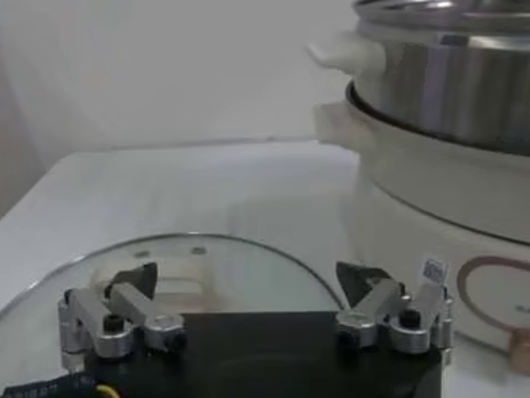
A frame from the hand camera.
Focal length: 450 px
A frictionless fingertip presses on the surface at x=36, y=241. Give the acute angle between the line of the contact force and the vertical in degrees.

0°

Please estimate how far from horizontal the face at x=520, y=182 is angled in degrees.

81°

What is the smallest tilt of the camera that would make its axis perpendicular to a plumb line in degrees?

29°

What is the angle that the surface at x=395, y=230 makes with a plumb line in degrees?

2°

